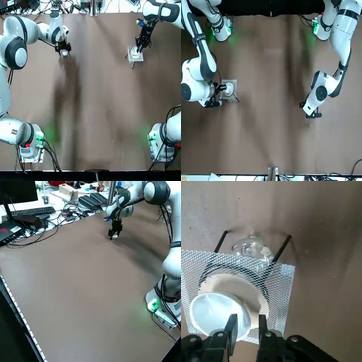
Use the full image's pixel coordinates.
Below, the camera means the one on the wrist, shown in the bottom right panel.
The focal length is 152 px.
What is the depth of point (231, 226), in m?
0.261
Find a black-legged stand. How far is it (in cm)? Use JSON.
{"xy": [281, 248], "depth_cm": 21.2}
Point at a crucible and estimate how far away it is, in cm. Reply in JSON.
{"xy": [216, 313], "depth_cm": 16.4}
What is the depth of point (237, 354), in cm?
46.1
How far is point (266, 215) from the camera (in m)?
0.240
